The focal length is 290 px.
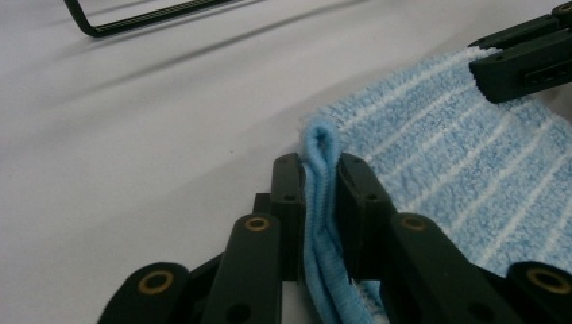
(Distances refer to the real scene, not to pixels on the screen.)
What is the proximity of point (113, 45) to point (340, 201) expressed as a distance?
11.8 cm

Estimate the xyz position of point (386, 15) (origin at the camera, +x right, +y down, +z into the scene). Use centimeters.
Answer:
(6.2, -9.0, 18.0)

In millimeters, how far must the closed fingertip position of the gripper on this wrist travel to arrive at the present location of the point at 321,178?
21

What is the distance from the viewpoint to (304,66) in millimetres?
147

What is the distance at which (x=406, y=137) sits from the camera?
4.64 inches

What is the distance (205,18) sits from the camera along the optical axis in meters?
0.14

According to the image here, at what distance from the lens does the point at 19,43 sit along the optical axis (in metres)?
0.12

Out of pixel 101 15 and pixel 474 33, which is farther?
pixel 474 33

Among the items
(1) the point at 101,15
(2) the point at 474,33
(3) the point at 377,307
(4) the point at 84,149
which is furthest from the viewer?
(2) the point at 474,33

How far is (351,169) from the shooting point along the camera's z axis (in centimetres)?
8.8

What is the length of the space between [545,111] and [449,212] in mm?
103

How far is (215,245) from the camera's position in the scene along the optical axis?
10.2 cm

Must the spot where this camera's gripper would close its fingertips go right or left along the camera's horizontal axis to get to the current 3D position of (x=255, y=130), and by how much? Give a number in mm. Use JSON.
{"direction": "left", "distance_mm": 23}

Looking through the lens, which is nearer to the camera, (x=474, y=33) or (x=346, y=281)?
(x=346, y=281)

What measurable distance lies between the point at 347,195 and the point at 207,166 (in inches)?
2.30

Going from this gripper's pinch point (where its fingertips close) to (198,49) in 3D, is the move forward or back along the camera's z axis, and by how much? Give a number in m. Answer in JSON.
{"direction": "forward", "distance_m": 0.023}

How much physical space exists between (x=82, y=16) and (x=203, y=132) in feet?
0.22

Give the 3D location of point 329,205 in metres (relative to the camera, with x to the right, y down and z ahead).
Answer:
(0.014, 0.014, 0.092)

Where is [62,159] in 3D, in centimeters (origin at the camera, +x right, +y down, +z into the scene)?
(-7.9, -0.1, 10.3)

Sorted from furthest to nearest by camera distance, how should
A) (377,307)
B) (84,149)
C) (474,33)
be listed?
(474,33)
(84,149)
(377,307)

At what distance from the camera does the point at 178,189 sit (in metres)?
0.11

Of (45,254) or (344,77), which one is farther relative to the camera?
(344,77)

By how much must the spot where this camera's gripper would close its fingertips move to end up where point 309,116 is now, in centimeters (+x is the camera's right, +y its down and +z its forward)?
(0.1, -2.8, 1.6)

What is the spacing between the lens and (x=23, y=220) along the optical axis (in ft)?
0.30

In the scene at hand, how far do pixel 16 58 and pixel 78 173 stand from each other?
57mm

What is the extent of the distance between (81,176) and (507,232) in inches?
6.04

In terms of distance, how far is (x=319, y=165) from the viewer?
9.4 cm
